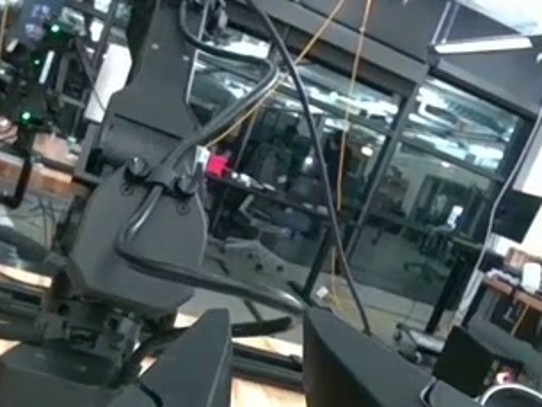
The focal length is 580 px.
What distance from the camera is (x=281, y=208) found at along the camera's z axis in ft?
15.021

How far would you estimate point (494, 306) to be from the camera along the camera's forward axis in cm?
365.6

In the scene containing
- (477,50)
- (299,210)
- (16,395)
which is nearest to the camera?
(16,395)

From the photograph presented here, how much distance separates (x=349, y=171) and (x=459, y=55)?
1.293 m

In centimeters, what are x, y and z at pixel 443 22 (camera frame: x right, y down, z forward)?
(136.4, -144.0, 484.1)

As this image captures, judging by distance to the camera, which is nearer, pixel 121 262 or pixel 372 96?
pixel 121 262

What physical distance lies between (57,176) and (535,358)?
290.6 centimetres

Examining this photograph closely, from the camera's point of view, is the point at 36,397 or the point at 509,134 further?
the point at 509,134

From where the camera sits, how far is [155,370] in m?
0.077

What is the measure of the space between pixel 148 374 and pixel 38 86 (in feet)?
6.093

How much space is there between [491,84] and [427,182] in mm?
961

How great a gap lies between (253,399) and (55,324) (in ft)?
1.426

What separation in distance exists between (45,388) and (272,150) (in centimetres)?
426.4

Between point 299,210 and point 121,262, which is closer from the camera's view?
point 121,262

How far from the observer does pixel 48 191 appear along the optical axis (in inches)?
60.54

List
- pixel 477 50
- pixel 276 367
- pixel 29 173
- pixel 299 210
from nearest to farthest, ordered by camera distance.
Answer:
1. pixel 276 367
2. pixel 29 173
3. pixel 299 210
4. pixel 477 50

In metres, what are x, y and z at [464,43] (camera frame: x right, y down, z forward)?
(1.544, -1.278, 4.876)

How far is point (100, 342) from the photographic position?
0.293m

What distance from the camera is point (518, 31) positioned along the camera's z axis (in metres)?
4.882

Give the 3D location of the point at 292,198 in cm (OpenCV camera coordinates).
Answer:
(15.3, -3.6, 451.2)

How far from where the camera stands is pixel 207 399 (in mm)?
70

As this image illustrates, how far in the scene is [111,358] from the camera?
0.289 meters

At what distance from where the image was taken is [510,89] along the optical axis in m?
5.035
